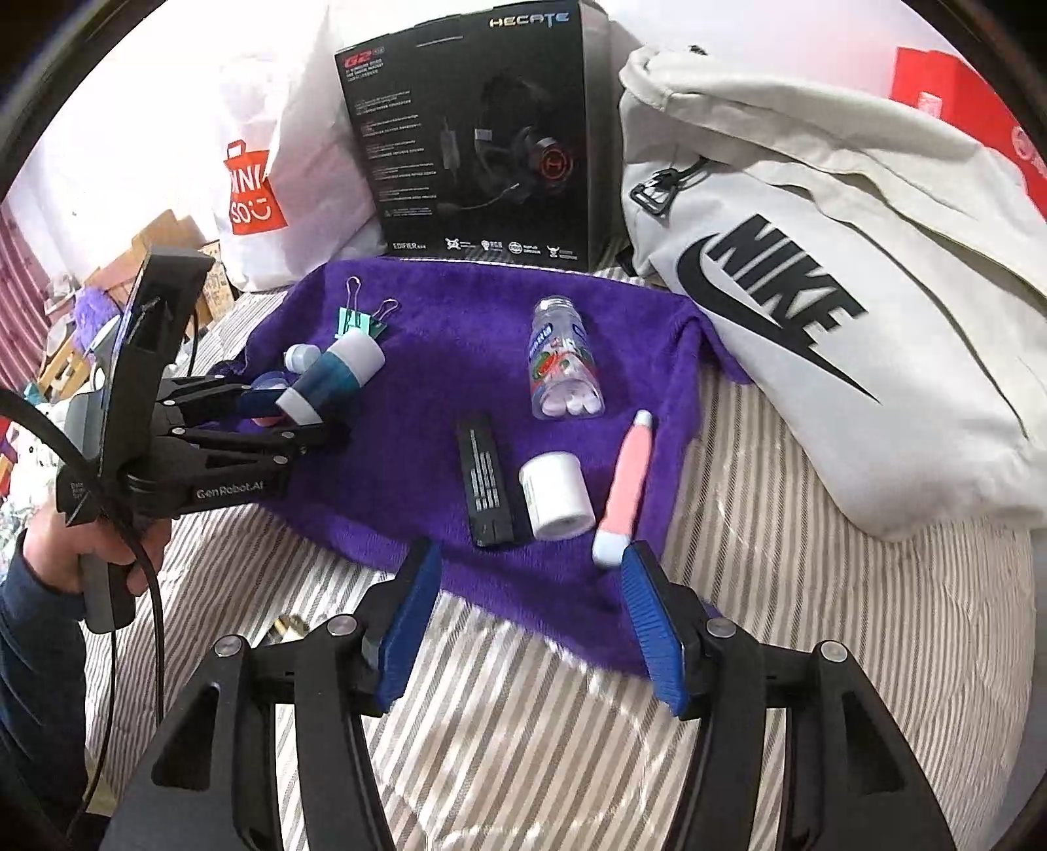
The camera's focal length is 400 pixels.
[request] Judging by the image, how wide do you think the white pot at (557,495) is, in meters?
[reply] 0.027 meters.
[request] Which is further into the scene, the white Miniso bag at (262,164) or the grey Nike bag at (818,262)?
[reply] The white Miniso bag.
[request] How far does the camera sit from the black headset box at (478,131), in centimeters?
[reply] 23.1 centimeters.
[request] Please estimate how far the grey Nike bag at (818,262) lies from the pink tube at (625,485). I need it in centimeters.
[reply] 14.4 centimeters.
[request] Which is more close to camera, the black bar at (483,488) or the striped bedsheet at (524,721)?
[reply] The striped bedsheet.
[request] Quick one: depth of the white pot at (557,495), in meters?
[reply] 0.169 meters.
